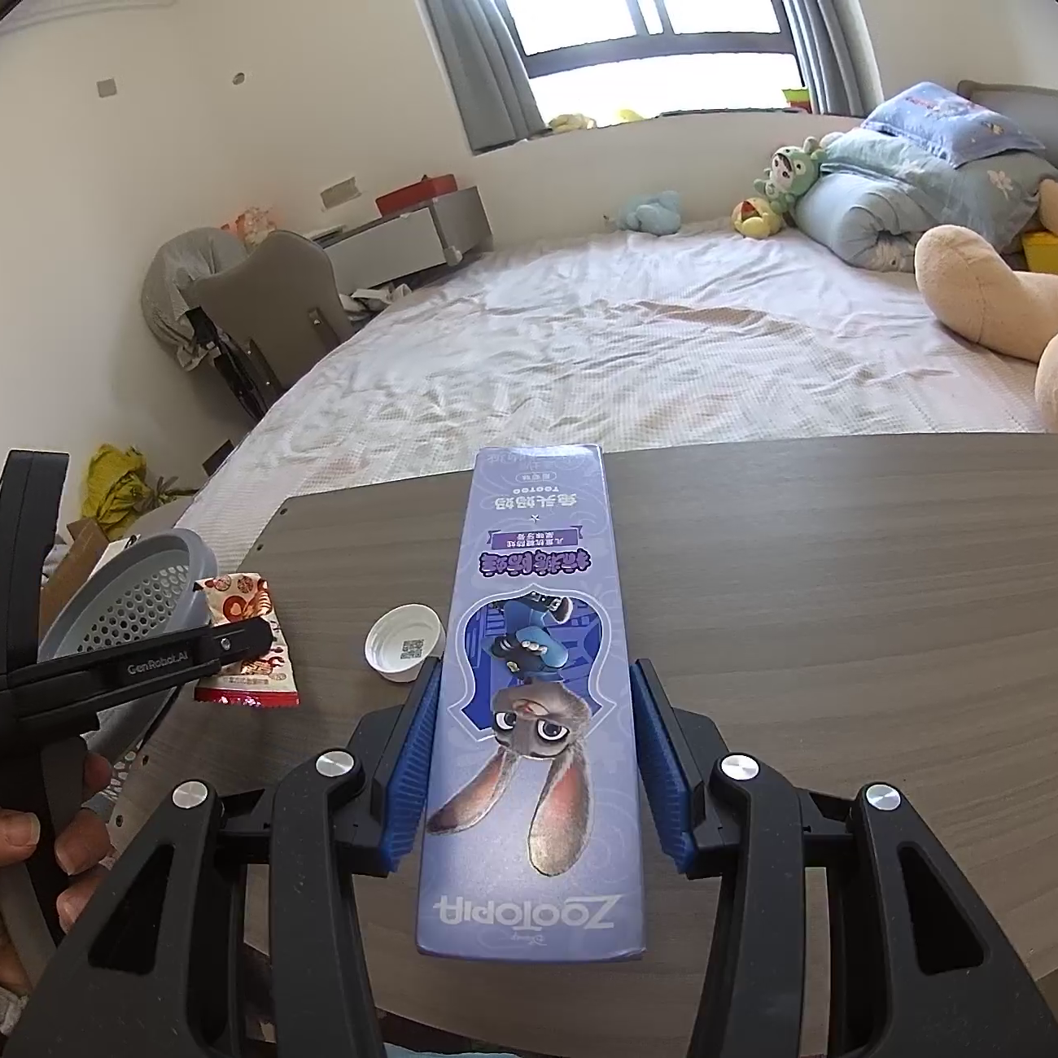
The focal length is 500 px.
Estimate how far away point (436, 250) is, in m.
1.228
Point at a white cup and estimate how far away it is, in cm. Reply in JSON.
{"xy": [408, 633], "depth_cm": 24.1}
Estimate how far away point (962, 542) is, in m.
0.187
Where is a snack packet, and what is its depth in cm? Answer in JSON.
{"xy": [263, 681], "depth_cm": 19.6}
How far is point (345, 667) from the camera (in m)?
0.240
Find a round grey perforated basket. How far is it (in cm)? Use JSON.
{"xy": [146, 592], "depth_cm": 40.4}
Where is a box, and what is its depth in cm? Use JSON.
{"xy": [530, 865], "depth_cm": 8.0}
